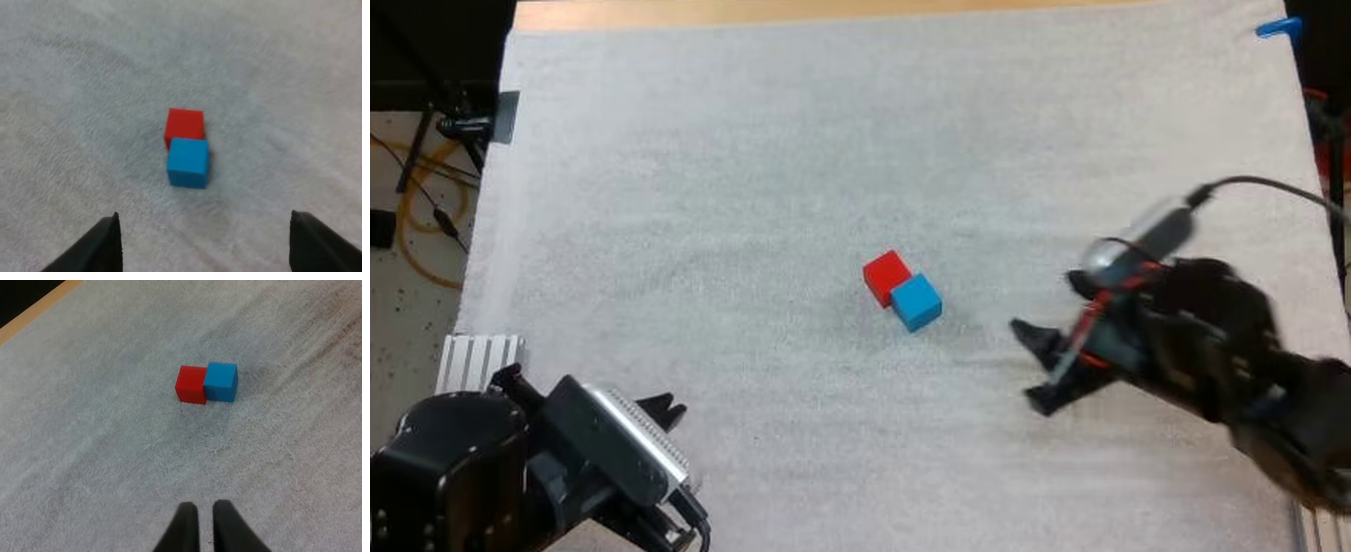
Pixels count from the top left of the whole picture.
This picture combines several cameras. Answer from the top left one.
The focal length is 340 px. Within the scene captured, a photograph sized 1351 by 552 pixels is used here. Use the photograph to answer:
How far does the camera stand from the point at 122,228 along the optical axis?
1.164 feet

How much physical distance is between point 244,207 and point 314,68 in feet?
0.697

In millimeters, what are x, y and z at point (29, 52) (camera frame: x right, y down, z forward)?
(-220, -125, 493)

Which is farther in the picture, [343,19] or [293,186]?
[343,19]

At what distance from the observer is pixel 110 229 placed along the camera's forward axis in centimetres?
10.1

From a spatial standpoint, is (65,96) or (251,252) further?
(65,96)

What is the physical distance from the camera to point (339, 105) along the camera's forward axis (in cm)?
41.4

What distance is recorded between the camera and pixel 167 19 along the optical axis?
0.512 meters

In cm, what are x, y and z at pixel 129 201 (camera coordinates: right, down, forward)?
(-6.0, 6.4, 36.9)

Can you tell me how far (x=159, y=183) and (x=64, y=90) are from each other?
0.615ft

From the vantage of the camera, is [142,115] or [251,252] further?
[142,115]

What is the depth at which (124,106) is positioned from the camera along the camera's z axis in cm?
43.5

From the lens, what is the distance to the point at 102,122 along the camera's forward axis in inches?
16.70

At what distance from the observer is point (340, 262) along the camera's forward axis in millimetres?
80

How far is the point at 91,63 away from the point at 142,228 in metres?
0.246

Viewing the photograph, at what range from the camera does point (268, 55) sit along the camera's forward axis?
1.517 ft

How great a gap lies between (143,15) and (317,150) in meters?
0.317
